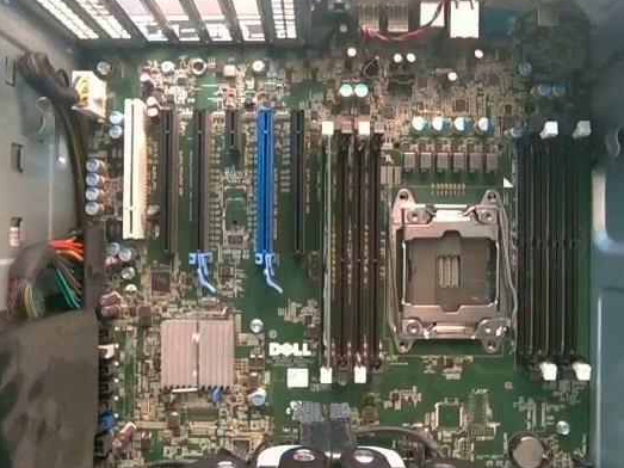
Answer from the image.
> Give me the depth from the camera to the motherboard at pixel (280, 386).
29.8cm
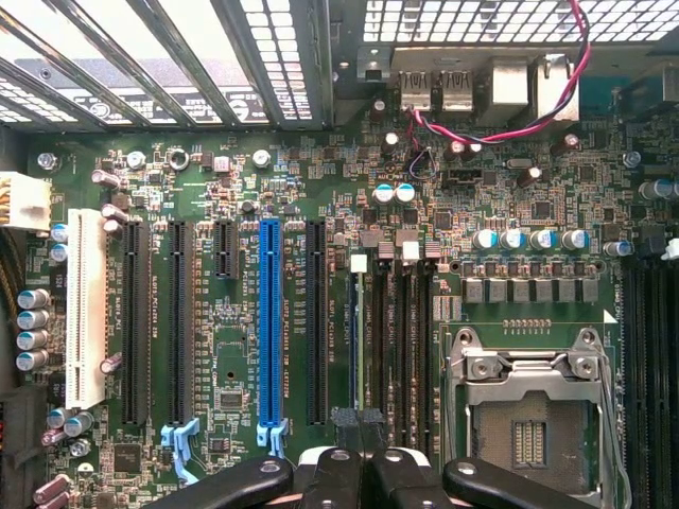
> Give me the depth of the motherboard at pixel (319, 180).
19.3cm
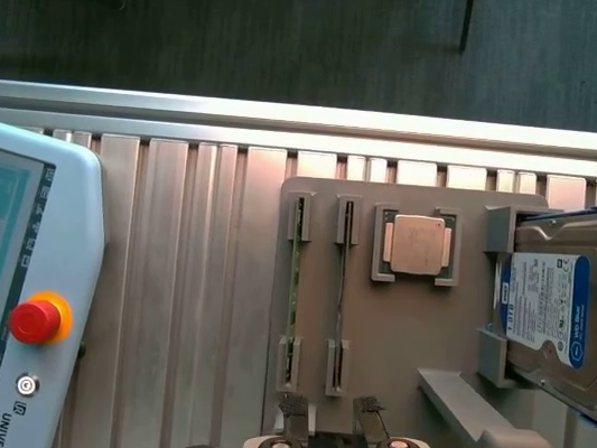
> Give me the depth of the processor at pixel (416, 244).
32.5cm
